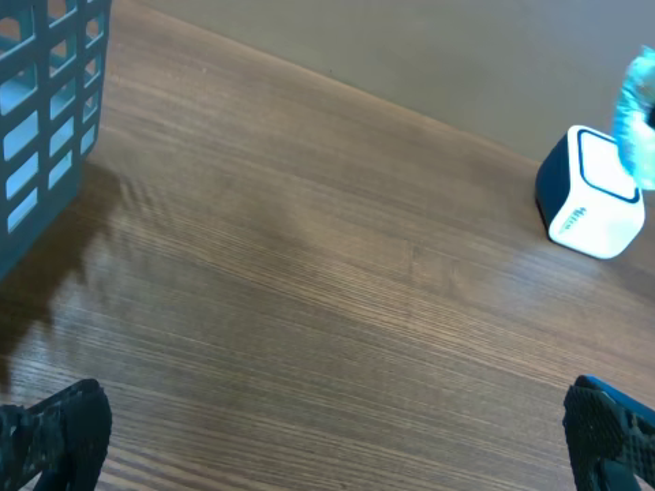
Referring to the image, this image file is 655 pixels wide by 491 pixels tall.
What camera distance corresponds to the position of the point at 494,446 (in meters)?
0.267

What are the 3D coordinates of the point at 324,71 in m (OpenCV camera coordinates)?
(-0.004, -0.227, 0.578)

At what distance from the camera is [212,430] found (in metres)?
0.225

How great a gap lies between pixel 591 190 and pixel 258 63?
15.79 inches

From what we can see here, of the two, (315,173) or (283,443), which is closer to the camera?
(283,443)

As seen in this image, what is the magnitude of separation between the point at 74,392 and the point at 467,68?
56.8 cm

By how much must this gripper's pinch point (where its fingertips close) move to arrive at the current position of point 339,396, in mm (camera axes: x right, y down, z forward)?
(5, 55, 165)

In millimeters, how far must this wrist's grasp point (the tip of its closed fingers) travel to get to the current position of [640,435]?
56

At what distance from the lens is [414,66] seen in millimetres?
553

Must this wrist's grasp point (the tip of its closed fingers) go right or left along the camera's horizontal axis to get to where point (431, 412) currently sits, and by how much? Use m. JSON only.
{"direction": "right", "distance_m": 0.063}

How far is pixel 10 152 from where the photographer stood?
0.633 ft

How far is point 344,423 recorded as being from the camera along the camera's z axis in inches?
9.78

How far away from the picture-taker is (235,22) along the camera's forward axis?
1.826 feet

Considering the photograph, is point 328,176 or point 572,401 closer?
point 572,401

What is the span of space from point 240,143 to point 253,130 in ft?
0.097

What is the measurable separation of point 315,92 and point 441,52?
0.162 m

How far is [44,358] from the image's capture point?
0.225m

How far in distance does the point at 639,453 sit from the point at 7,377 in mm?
251

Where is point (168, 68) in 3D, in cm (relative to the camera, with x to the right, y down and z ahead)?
(-16.6, -18.5, 46.6)

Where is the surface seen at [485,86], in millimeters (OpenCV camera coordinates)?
(200, -202, 555)

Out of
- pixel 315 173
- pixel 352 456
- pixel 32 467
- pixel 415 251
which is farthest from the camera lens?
pixel 315 173

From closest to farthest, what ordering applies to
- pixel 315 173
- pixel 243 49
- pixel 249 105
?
pixel 315 173 → pixel 249 105 → pixel 243 49

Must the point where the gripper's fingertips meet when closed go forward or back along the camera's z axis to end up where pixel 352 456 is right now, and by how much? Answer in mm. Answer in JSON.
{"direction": "forward", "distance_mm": 142}

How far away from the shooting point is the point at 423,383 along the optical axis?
0.932 ft

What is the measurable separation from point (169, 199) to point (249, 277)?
0.089m

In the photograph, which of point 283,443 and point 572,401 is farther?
point 283,443

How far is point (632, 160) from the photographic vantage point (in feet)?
1.271
